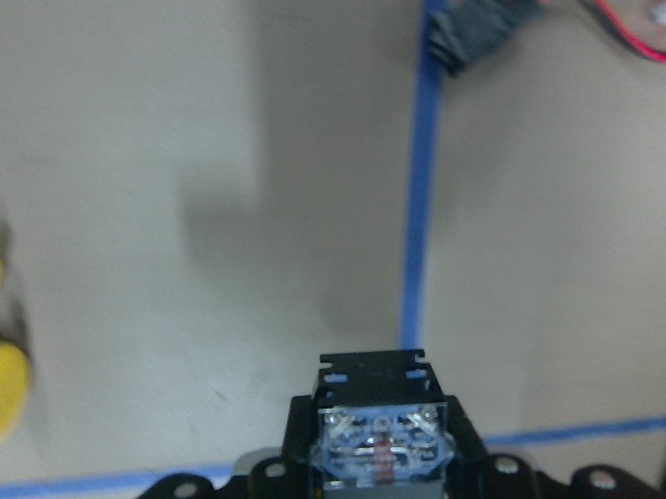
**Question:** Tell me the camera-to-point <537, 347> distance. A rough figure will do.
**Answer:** 24 centimetres

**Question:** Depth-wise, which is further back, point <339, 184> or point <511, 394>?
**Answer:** point <511, 394>

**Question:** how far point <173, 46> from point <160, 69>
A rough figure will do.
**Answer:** 1 centimetre

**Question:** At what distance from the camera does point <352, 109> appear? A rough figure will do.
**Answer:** 19 centimetres

